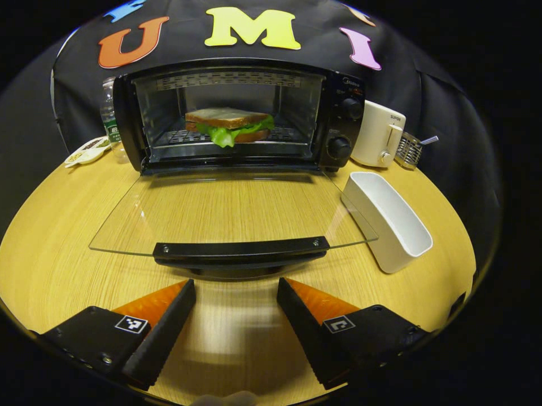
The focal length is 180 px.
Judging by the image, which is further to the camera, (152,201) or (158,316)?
(152,201)

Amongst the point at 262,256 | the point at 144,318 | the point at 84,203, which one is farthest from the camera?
the point at 84,203

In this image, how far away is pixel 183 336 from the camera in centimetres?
9.7

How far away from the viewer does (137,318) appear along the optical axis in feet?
0.183

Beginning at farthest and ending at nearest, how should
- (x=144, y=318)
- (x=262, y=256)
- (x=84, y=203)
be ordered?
(x=84, y=203) > (x=262, y=256) > (x=144, y=318)

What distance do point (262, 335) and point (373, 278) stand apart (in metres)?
0.138

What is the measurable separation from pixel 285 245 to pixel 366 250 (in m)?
0.127

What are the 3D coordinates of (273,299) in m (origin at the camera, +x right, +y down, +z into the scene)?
(0.006, 0.098, 0.142)

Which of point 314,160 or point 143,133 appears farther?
point 314,160

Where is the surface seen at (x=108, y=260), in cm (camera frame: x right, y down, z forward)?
(-17.5, 7.4, 12.8)

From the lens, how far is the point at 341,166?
0.920 feet

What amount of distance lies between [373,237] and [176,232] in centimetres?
22.6

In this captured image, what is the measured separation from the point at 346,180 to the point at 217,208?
0.224 m

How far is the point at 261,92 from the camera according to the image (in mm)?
350

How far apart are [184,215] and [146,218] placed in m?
0.053

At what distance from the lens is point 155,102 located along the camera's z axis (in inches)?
8.03

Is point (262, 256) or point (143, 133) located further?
point (143, 133)

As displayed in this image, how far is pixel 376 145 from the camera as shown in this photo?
0.304 metres

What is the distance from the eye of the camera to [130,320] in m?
0.052

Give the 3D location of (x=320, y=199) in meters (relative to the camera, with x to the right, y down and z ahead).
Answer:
(0.071, -0.006, 0.252)

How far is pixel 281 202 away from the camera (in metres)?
0.237

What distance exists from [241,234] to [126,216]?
159 mm

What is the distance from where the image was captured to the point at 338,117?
21.3 cm
